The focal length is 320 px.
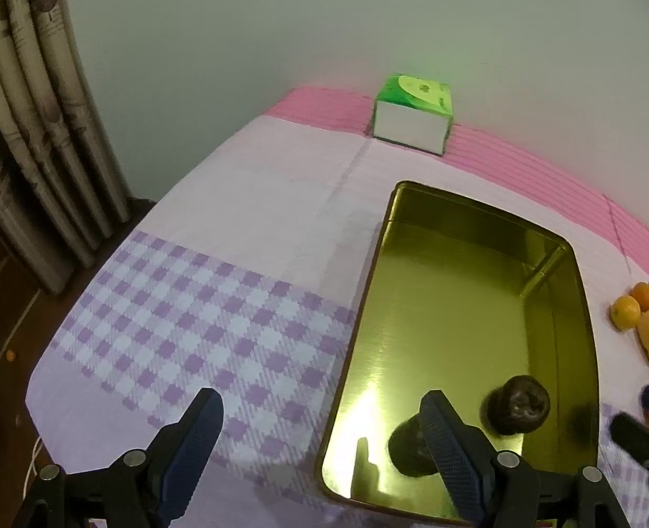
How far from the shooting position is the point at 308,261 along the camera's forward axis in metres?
0.25

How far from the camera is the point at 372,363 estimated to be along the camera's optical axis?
202 millimetres

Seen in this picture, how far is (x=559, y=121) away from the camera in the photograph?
1.168ft

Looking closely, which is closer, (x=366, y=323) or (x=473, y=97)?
(x=366, y=323)

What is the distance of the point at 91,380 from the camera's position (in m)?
0.18

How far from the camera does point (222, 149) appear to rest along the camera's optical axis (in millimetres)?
358

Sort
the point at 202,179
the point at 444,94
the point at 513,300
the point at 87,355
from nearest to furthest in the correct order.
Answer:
the point at 87,355 < the point at 513,300 < the point at 202,179 < the point at 444,94

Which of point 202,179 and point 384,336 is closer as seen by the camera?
point 384,336

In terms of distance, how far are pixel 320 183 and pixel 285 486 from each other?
267 millimetres

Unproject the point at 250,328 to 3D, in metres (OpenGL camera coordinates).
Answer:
(-0.052, -0.044, -0.215)

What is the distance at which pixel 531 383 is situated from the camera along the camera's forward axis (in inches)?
6.66

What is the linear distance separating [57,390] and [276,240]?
0.733 ft

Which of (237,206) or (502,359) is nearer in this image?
(502,359)

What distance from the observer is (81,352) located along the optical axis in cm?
19.2

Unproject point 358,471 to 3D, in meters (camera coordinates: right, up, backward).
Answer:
(0.021, -0.120, -0.158)

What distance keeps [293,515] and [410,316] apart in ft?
0.52

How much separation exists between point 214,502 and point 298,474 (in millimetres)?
55

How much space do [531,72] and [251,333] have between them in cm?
49.5

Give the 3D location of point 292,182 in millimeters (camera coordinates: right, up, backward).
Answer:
(-32, 83, -317)

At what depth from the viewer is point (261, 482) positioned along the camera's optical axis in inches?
5.97

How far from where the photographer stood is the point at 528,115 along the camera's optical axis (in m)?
0.38

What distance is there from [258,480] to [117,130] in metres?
0.96

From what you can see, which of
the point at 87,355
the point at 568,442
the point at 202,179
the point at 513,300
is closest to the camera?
the point at 568,442
